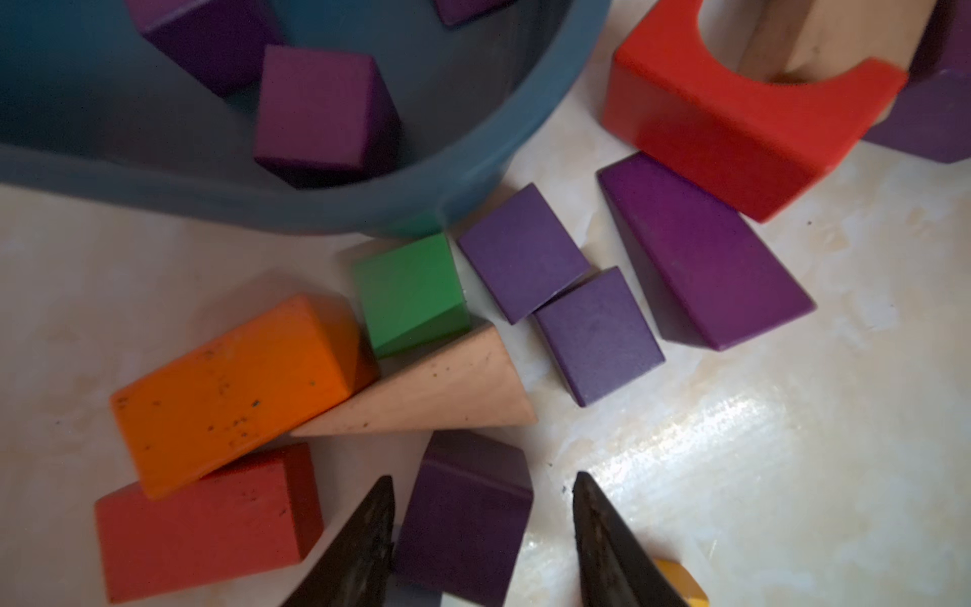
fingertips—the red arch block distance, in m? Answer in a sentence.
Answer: Right now, the red arch block is 0.108 m from the gripper tips.
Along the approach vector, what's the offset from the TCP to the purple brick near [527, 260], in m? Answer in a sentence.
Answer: Counting only the direction the gripper points, the purple brick near [527, 260] is ahead of the jaw tips by 0.033 m.
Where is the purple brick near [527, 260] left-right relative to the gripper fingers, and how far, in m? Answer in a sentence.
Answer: Seen from the wrist camera, the purple brick near [527, 260] is offset from the fingertips by 0.014 m right.
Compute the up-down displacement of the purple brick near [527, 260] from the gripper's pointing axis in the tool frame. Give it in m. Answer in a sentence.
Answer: The up/down move of the end effector in its own frame that lines it up with the purple brick near [527, 260] is 0.051 m up.
